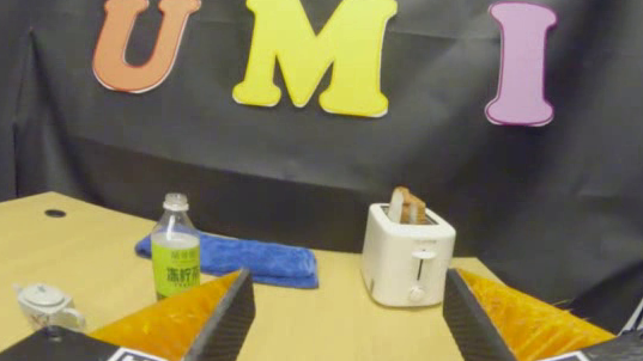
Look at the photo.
[request] Compare the depth of pixel 497,32 and pixel 77,141; which is closer to the camera?
[reply] pixel 497,32
[request] Pixel 434,255 and pixel 281,77: which one is nearer to the camera?
[reply] pixel 434,255
[request] What is the depth value of pixel 74,297? A rough figure will do.
[reply] 19 inches
[request] How far off is pixel 331,287 from whoever took this picture? A rough figure will do.
[reply] 27 inches
